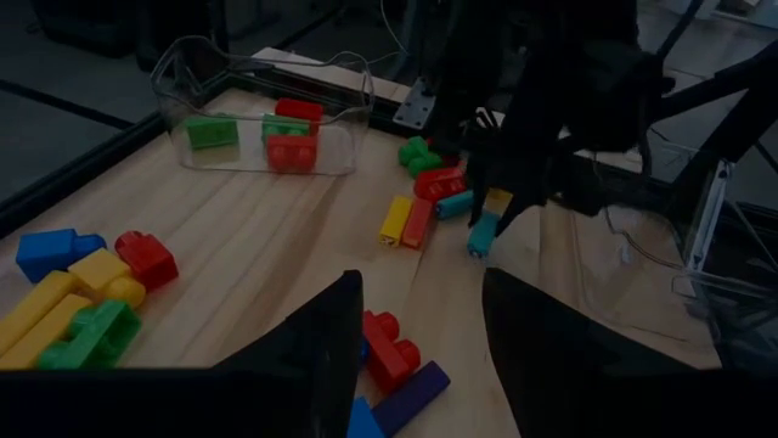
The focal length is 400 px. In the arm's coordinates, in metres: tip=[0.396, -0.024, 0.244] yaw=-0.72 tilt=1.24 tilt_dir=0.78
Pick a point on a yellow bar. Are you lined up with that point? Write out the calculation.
Yellow bar: at (395, 219)
Spot straight below the gripper: below the image
Gap right in the image: about 0.035 m
Gap up in the image: about 0.294 m
Image right, in the arm's axes = (cos(yaw), sin(yaw)) = (cos(-0.72), sin(-0.72)) = (0.752, -0.659)
Image up, in the arm's axes = (-sin(yaw), cos(yaw)) = (0.659, 0.752)
Move = gap right * image right + gap up * image up = 0.035 * (0.752, -0.659) + 0.294 * (0.659, 0.752) = (0.220, 0.198) m
Target = tip + move = (0.396, -0.024) + (0.220, 0.198) = (0.616, 0.174) m
Length of the move = sqrt(0.220^2 + 0.198^2) = 0.296 m
Lined up (within 0.02 m)? 0.296 >= 0.02, so no
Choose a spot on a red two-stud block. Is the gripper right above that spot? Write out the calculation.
Red two-stud block: at (439, 184)
Spot straight below the gripper: below the image
Gap right in the image: about 0.089 m
Gap up in the image: about 0.356 m
Image right, in the arm's axes = (cos(yaw), sin(yaw)) = (cos(-0.72), sin(-0.72)) = (0.752, -0.659)
Image up, in the arm's axes = (-sin(yaw), cos(yaw)) = (0.659, 0.752)
Move = gap right * image right + gap up * image up = 0.089 * (0.752, -0.659) + 0.356 * (0.659, 0.752) = (0.302, 0.209) m
Target = tip + move = (0.396, -0.024) + (0.302, 0.209) = (0.698, 0.185) m
Length of the move = sqrt(0.302^2 + 0.209^2) = 0.367 m
Lined up (within 0.02 m)? 0.367 >= 0.02, so no
